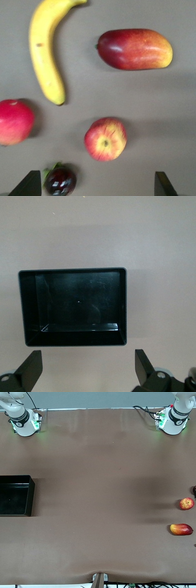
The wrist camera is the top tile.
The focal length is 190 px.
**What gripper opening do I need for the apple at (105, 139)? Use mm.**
About 71 mm.

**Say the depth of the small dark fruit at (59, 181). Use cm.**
About 35.1 cm.

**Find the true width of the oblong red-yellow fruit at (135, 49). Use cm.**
About 6.3 cm.

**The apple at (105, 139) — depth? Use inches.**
About 12.3 in.

